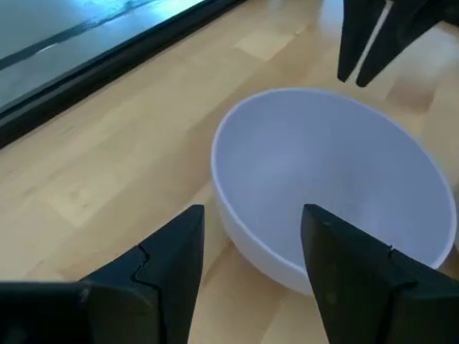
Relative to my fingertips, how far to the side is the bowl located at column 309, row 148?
Right 60 mm

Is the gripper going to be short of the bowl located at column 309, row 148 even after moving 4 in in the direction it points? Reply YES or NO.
YES

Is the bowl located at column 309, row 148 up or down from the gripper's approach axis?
Down

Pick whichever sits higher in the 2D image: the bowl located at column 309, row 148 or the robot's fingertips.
The bowl located at column 309, row 148

